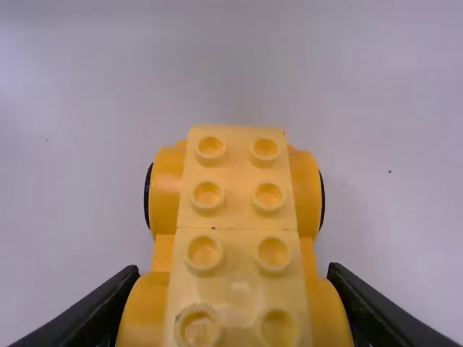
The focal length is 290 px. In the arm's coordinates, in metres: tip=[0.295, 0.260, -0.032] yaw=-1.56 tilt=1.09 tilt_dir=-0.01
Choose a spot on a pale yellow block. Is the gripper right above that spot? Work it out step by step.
Pale yellow block: pixel (228, 285)
Going straight down, the gripper lands at: (234, 280)
Gap right in the picture ≈ -0.002 m
Gap up in the picture ≈ -0.010 m
Picture right, in the arm's axes = (cos(yaw), sin(yaw)) = (cos(-1.56), sin(-1.56)) = (0.011, -1.000)
Picture up, in the arm's axes = (-sin(yaw), cos(yaw)) = (1.000, 0.011)
Move = gap right × picture right + gap up × picture up = -0.002 × (0.011, -1.000) + (-0.010) × (1.000, 0.011) = (-0.010, 0.002) m
Goal = tip + move = (0.295, 0.260) + (-0.010, 0.002) = (0.285, 0.262) m
Distance to move = √((-0.010)² + 0.002²) = 0.010 m
Lined up (within 0.02 m)? 0.010 < 0.02, so yes
